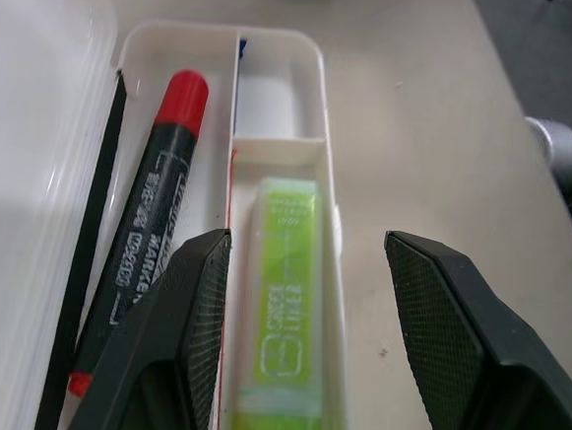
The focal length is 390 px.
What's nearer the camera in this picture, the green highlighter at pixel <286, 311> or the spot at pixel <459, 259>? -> the spot at pixel <459, 259>
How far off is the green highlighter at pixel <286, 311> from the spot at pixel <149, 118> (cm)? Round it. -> 10 cm
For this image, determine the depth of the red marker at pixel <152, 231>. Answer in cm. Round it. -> 12 cm
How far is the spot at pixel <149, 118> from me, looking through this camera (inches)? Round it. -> 6 in
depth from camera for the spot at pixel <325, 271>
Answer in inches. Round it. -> 5 in
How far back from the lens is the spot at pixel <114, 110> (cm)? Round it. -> 15 cm
